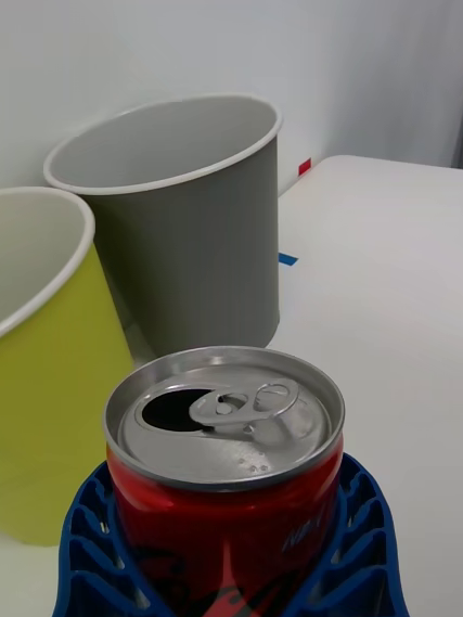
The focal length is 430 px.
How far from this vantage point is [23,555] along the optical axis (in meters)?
0.344

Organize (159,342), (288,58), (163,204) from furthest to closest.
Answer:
(288,58) → (159,342) → (163,204)

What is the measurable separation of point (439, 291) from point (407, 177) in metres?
0.288

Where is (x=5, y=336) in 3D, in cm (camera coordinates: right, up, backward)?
(-10.7, -1.3, -20.2)

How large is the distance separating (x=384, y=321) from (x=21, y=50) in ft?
1.424

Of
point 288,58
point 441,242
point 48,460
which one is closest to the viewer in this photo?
point 48,460

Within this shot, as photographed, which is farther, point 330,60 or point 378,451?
point 330,60

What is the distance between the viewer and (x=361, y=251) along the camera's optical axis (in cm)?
57.4

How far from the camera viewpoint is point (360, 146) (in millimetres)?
927

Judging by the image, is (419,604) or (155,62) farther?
(155,62)

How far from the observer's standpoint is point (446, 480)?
1.092ft

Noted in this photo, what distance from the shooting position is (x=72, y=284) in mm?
233

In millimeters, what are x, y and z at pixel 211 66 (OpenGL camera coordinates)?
(-24, 302, -531)

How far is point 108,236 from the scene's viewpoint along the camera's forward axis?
13.43 inches

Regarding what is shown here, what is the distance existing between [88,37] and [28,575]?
0.471 meters

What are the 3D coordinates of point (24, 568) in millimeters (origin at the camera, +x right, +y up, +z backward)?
(-166, -209, -336)

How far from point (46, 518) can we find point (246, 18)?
60.3 cm

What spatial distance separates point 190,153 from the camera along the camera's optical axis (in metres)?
0.466

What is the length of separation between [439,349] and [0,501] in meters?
0.405

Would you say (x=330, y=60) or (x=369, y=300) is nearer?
(x=369, y=300)

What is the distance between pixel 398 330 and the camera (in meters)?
0.461

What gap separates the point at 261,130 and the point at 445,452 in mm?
327

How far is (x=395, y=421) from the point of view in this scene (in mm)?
381
